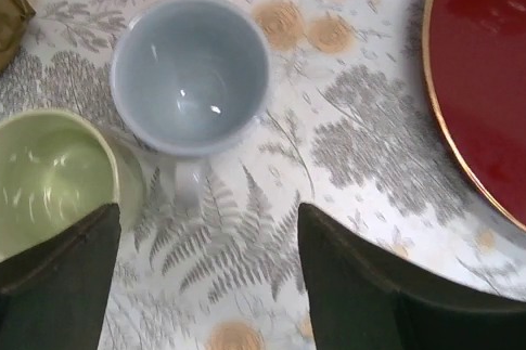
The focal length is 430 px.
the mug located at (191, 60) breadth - 0.082m.
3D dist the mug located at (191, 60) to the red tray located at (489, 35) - 0.219m.
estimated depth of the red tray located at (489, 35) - 0.306m.
